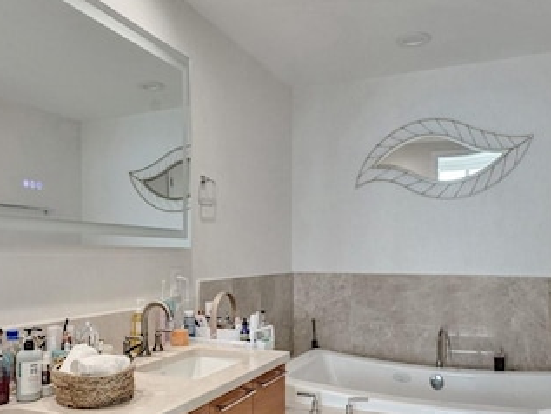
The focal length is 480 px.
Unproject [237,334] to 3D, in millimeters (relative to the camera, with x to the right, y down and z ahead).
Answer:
(-184, 625, 2264)

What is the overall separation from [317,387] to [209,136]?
146 cm

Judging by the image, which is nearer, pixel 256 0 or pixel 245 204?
pixel 256 0

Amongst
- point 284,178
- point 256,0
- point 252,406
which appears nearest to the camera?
point 252,406

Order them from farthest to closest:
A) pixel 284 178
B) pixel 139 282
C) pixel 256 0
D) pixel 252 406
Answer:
pixel 284 178 > pixel 256 0 > pixel 139 282 > pixel 252 406

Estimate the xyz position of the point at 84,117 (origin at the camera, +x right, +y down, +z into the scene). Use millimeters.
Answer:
(-747, -337, 1951)

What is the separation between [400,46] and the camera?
3085 mm

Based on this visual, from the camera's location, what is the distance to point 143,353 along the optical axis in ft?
6.29

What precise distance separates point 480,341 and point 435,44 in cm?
190

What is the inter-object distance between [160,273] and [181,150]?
2.02 feet

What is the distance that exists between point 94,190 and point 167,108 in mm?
590

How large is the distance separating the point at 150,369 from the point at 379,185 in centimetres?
225

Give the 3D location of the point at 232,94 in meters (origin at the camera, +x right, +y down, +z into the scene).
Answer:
(-0.26, -0.65, 2.99)

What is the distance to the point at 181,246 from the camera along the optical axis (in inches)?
94.4

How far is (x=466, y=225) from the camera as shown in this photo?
3.23 m

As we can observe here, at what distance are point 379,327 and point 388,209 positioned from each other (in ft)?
2.80

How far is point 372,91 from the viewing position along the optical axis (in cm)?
362

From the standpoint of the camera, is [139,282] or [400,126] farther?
[400,126]

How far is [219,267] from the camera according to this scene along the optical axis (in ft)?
8.92

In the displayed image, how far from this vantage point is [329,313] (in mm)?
3535

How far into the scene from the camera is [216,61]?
283 cm

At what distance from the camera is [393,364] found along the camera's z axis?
3.14 m

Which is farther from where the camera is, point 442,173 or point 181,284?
point 442,173
